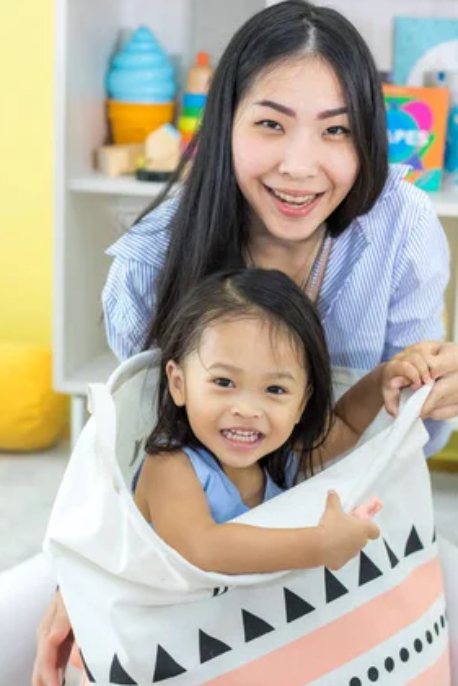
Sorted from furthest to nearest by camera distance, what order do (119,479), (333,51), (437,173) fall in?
(437,173) → (333,51) → (119,479)

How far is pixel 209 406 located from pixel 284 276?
0.16 m

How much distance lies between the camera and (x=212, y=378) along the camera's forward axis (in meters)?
1.25

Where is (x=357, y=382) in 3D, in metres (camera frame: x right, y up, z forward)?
(0.14, -0.04, 1.46)

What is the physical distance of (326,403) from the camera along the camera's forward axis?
1.36m

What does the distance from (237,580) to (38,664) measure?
366mm

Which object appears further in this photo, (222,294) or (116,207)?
(116,207)

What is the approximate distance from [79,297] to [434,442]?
1.03m

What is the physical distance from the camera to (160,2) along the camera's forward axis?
2.48 m

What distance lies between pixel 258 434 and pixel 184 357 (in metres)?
0.10

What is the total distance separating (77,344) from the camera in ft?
7.93

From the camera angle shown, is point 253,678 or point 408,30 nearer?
point 253,678

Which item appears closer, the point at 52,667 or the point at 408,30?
the point at 52,667

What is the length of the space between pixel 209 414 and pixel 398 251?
0.39m

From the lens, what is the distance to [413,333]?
5.13 ft

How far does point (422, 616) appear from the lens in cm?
134

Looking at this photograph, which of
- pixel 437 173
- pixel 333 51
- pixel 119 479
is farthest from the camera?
pixel 437 173

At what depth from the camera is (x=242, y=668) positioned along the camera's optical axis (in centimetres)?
124

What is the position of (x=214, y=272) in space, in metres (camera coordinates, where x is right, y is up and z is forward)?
(-0.02, 0.08, 1.40)

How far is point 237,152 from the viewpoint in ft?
4.57

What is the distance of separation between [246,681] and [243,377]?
0.95 ft

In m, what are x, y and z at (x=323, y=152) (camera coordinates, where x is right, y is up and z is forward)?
(0.10, 0.20, 1.37)

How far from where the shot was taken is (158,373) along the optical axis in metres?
1.38
